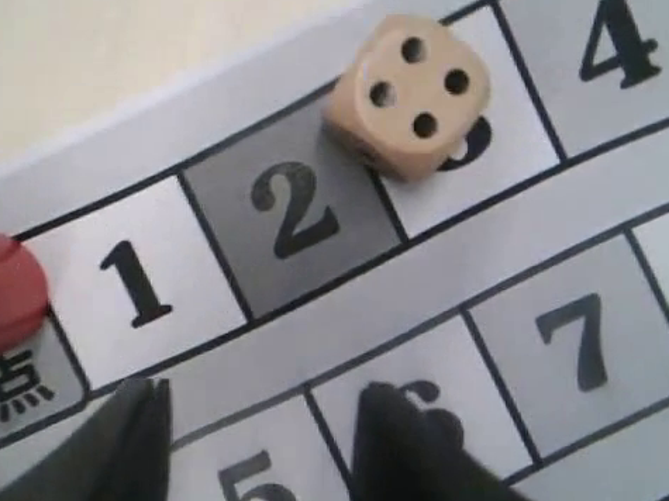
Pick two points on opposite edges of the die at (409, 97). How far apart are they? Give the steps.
Physical size: about 2.9 cm
Edges: (355, 58), (465, 137)
Size in pixels = sqrt((465 - 355)^2 + (137 - 58)^2) = 135 px
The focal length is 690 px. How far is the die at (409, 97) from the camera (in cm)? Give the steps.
Depth = focal length * physical size / size in pixels = 690 * 2.9 / 135 = 14.8 cm
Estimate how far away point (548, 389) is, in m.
0.179
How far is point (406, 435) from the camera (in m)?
0.096
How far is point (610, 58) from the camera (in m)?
0.175
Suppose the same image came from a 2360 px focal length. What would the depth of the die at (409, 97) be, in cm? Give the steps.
Depth = focal length * physical size / size in pixels = 2360 * 2.9 / 135 = 50.7 cm
